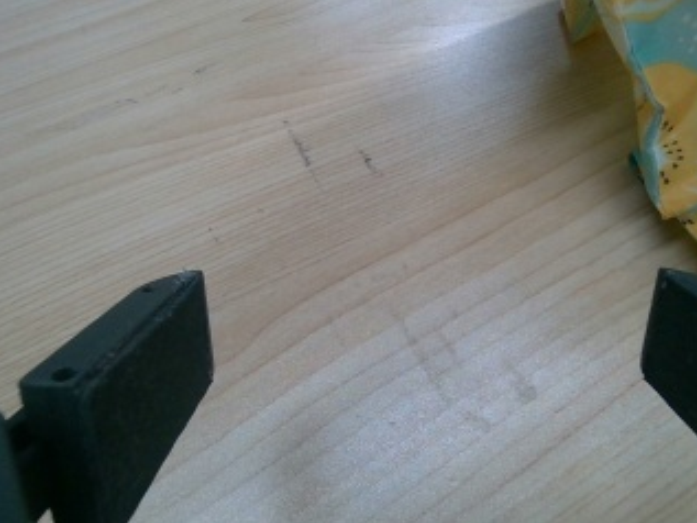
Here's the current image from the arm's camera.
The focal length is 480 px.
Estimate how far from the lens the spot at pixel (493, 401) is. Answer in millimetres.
132 mm.
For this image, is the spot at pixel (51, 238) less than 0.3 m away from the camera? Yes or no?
Yes.
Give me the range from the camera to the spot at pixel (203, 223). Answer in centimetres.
17.8 cm.
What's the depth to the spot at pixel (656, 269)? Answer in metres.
0.146 m.
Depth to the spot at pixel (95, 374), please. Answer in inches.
2.5 in.
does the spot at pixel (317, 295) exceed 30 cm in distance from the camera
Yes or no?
No.
